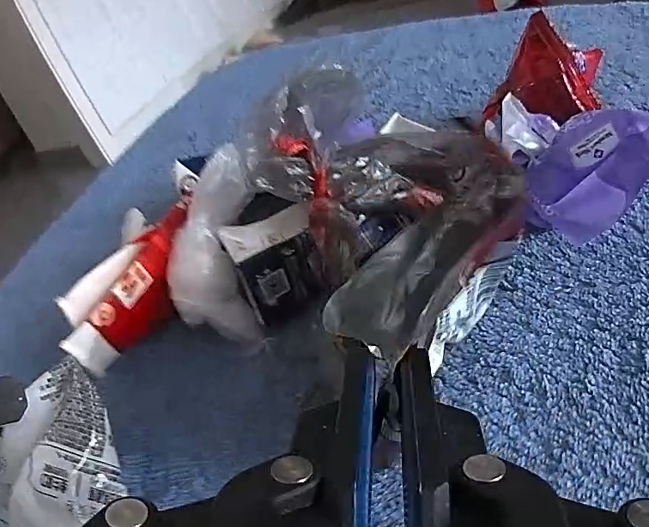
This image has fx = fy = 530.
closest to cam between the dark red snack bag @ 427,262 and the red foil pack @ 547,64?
dark red snack bag

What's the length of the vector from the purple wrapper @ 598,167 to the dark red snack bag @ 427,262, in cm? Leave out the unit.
8.6

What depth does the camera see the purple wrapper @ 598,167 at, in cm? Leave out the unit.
16.8

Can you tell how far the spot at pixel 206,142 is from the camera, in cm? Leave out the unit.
46.1

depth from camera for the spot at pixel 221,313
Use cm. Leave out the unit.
24.5

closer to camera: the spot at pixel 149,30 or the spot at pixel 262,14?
spot at pixel 149,30

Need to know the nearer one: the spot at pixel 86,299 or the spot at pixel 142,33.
spot at pixel 86,299

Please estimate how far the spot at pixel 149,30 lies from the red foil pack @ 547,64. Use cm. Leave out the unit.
219.9

